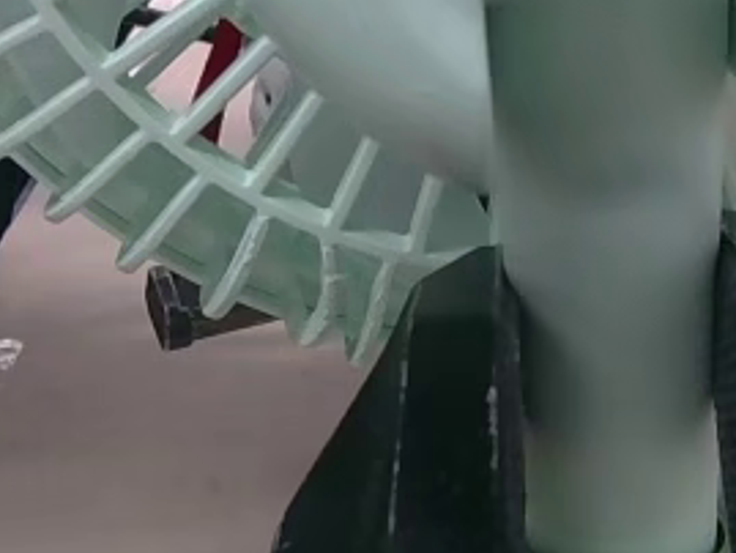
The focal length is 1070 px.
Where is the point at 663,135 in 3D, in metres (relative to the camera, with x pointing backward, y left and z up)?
(-0.075, -0.021, 0.010)

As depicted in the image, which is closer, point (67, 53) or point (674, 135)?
point (674, 135)

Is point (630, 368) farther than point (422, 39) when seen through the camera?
Yes

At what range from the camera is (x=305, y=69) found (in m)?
0.06

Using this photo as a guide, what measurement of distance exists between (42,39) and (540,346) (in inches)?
2.27

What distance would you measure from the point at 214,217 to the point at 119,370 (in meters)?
0.20

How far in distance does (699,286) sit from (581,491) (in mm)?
22

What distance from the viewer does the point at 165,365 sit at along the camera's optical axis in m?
0.31

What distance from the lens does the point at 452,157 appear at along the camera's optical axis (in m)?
0.06

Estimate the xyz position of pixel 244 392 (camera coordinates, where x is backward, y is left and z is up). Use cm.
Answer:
(-29.5, 3.2, -3.0)

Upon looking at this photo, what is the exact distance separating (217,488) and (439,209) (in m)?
0.18

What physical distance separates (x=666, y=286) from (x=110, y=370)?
246 millimetres

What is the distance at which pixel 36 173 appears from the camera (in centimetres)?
11.0

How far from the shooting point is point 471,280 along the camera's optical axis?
0.08 metres

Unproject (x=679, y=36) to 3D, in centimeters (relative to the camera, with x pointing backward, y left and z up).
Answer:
(-7.0, -2.1, 1.6)

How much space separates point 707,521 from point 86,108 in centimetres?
7.3

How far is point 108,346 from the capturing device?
1.045 feet

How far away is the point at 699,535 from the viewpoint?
0.10 meters

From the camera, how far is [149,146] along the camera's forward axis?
0.11m

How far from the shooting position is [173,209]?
11.1 cm
